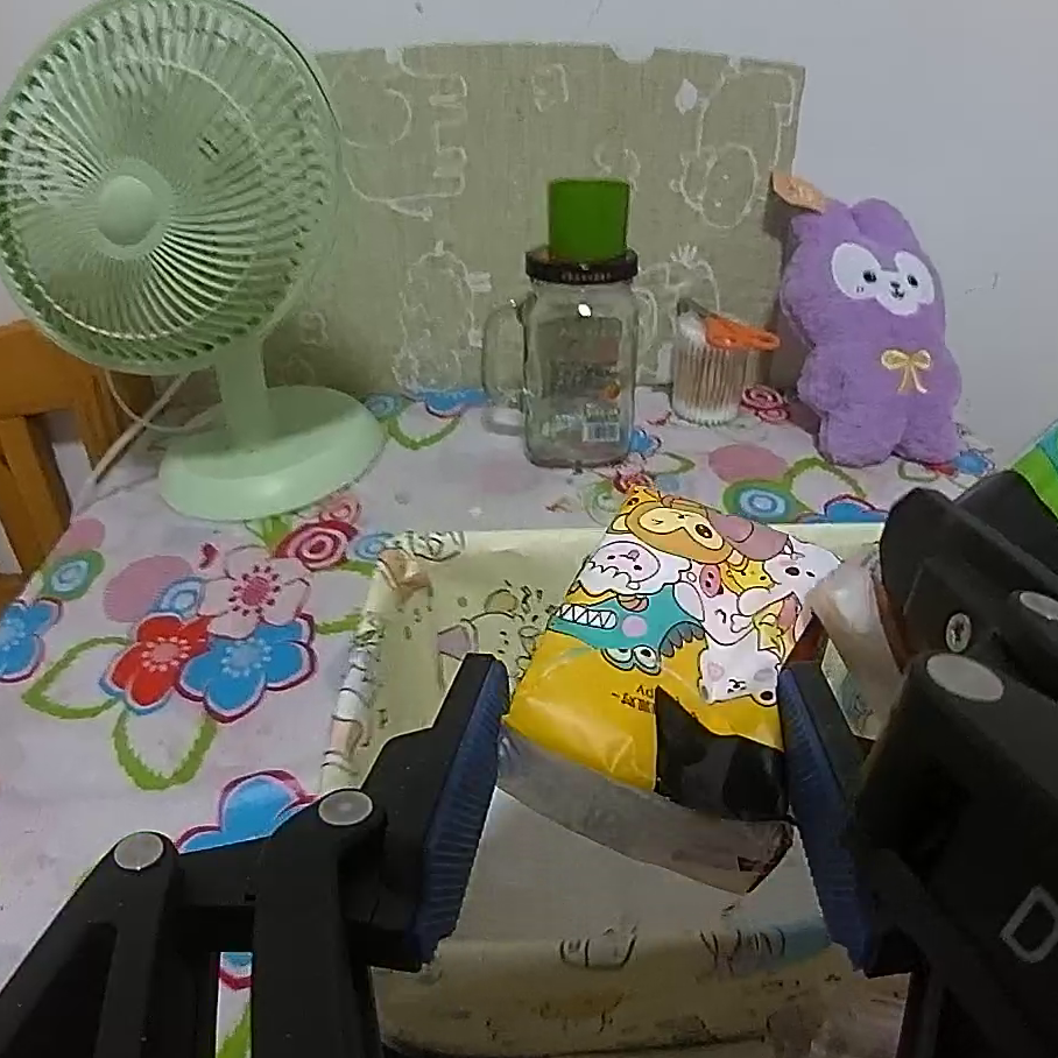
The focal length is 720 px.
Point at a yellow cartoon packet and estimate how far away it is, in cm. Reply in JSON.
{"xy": [643, 733], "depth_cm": 9.8}
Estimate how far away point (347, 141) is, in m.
0.469
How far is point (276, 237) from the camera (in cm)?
31.4
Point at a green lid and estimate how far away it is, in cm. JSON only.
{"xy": [585, 207], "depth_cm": 40.8}
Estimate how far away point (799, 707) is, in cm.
9.4
